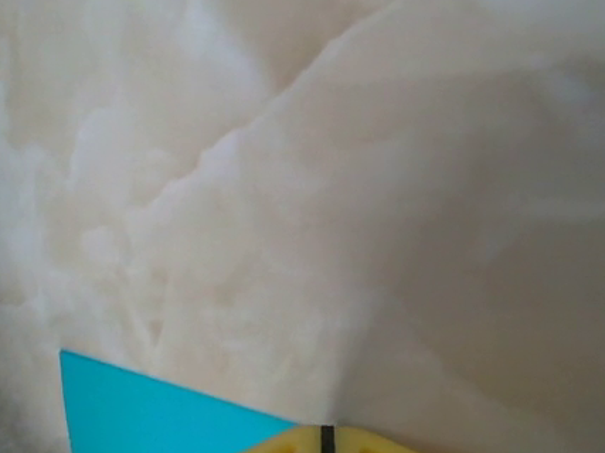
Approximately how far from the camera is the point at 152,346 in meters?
0.12

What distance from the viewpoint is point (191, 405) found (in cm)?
11.7

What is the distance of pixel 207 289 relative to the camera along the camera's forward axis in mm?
109

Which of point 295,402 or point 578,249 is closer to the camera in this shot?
point 578,249

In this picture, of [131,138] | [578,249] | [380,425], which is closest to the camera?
[578,249]

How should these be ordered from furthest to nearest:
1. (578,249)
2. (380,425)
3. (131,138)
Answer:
1. (131,138)
2. (380,425)
3. (578,249)

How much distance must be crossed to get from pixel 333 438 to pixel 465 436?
19 millimetres

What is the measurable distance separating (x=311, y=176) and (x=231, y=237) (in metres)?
0.02

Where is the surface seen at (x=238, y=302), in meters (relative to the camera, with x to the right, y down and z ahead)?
(-0.012, 0.014, 0.104)

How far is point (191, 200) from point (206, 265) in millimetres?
13

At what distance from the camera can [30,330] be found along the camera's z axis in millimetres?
157

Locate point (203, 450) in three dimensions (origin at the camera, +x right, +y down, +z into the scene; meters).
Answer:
(-0.021, 0.048, 0.118)

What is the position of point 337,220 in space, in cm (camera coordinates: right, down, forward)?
(0.6, -0.1, 8.8)

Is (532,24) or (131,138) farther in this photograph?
(131,138)

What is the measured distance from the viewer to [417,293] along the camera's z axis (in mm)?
81

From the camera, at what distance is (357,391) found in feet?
0.29

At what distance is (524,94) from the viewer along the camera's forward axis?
0.07 m

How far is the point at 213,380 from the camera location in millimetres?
112

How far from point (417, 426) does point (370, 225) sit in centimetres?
3.2

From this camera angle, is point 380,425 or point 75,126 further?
point 75,126

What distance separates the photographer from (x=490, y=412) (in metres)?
0.08

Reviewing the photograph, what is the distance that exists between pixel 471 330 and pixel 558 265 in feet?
0.05

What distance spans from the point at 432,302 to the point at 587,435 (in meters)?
0.03
